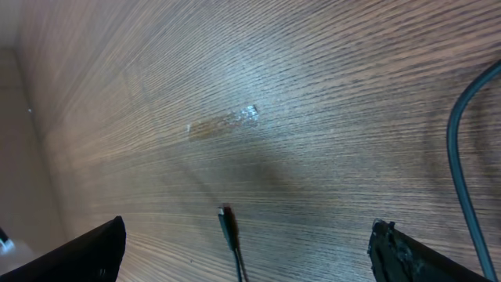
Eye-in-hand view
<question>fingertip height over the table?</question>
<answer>About 0.085 m.</answer>
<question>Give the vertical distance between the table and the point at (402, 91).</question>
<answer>About 0.000 m.</answer>
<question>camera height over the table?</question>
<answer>About 0.149 m.</answer>
